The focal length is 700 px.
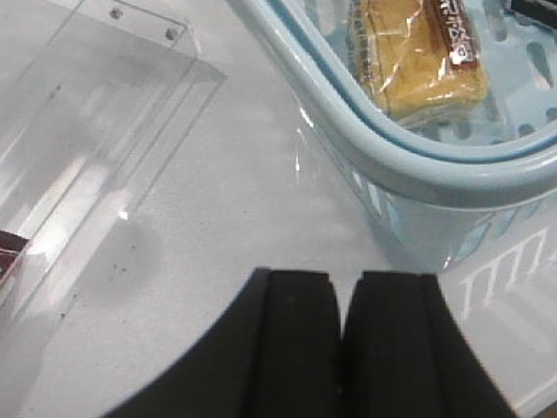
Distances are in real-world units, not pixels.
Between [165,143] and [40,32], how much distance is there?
0.141 meters

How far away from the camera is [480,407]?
8.2cm

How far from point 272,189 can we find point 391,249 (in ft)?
0.274

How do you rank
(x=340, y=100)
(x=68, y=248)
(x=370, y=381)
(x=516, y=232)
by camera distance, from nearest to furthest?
(x=370, y=381) → (x=340, y=100) → (x=516, y=232) → (x=68, y=248)

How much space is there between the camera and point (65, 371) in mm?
410

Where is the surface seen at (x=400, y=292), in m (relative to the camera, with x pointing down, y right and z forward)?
(0.013, 0.019, 0.107)

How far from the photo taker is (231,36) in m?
0.494

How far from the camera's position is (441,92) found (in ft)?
1.272

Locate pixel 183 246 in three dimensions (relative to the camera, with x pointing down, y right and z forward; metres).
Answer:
(0.022, -0.056, 0.432)

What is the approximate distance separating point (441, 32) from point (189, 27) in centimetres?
19.3

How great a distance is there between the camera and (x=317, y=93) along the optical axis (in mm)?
243

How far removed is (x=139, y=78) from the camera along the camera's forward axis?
490mm

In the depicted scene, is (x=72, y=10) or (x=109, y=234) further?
(x=72, y=10)

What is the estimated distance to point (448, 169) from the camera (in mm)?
220

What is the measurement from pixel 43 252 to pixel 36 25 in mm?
182

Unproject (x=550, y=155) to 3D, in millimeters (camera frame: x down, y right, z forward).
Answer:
(-17, 88, 221)

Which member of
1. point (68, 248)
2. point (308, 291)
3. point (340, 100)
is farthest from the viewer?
point (68, 248)

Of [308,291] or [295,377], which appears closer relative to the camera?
[295,377]

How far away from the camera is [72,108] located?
486 millimetres

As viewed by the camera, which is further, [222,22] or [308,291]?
[222,22]

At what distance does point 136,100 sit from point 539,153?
321mm

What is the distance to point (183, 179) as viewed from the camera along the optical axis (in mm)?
451

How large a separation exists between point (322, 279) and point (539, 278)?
0.315 m
